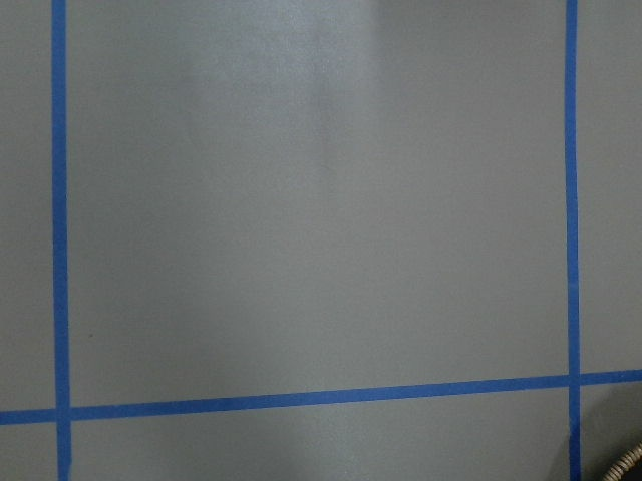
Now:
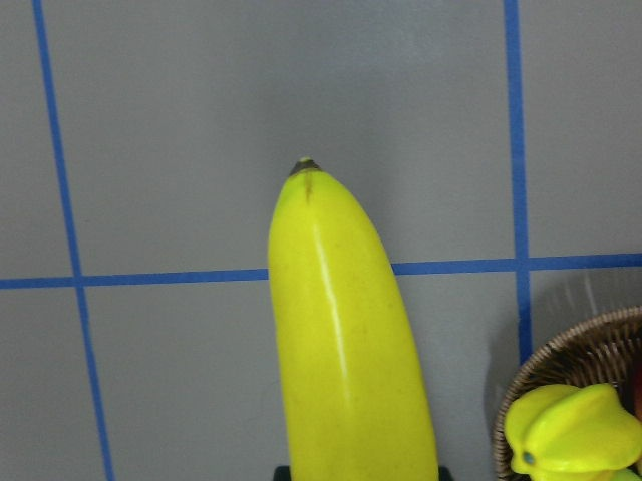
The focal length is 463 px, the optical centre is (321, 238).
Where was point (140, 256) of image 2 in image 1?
[162, 379]
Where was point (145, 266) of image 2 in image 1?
[167, 392]
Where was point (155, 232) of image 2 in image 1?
[186, 350]
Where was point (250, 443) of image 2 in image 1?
out of view
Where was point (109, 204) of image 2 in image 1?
[124, 314]
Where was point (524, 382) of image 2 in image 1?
out of view
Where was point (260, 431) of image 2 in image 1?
out of view
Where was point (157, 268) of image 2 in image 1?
[184, 394]
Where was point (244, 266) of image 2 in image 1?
[298, 390]
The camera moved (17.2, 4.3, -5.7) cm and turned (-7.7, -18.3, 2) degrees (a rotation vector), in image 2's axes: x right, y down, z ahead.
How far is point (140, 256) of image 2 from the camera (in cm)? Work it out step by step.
Match in image 1: (162, 379)
Lens distortion: small
Corrected for the turn = (162, 379) rotated by (7.7, 18.3, -2) degrees = (322, 310)
Shift in x = 322 - 140 = 182 px
Pixels from centre = 322 - 321 = 1 px
Depth = (focal length × move right - pixels from centre × move ahead) / shift = (463 × 17.2 - 1 × (-5.7)) / 182 = (7963.6 - (-5.7)) / 182 = 7969.3 / 182 = 43.8 cm
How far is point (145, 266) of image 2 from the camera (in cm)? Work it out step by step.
Match in image 1: (167, 392)
Lens distortion: small
Corrected for the turn = (167, 392) rotated by (7.7, 18.3, -2) degrees = (327, 322)
Shift in x = 327 - 145 = 182 px
Pixels from centre = 327 - 321 = 6 px
Depth = (focal length × move right - pixels from centre × move ahead) / shift = (463 × 17.2 - 6 × (-5.7)) / 182 = (7963.6 - (-34.2)) / 182 = 7997.8 / 182 = 43.9 cm
